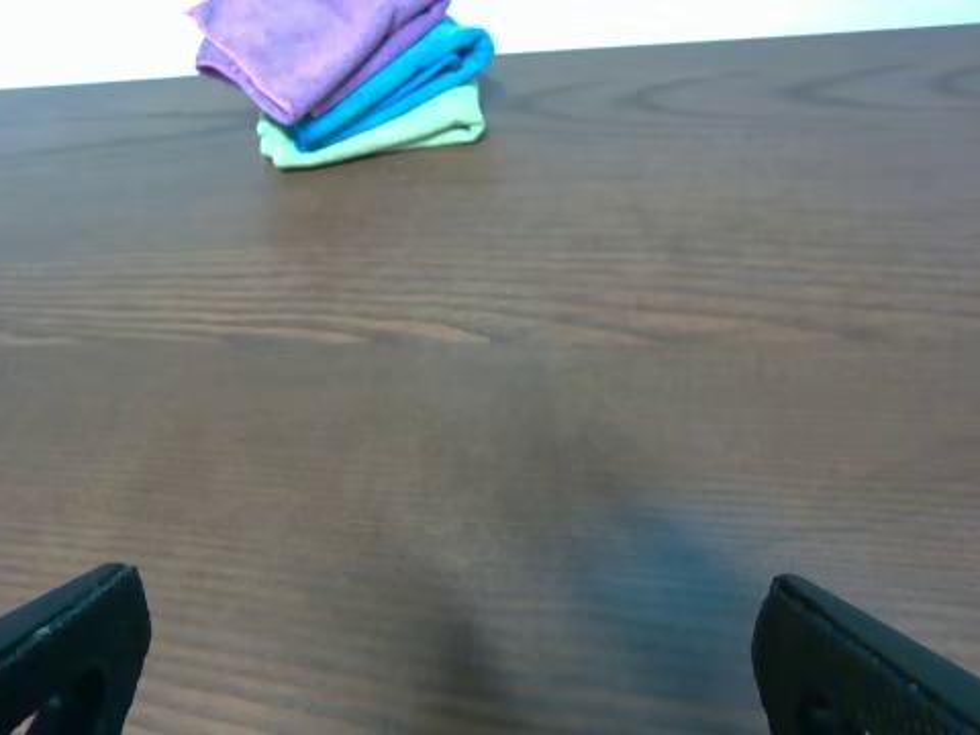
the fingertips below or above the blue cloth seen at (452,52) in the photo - below
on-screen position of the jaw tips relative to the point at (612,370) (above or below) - below
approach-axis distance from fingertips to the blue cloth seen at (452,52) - 16.5 inches
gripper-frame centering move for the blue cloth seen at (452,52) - right 0.1 inches / up 2.7 inches
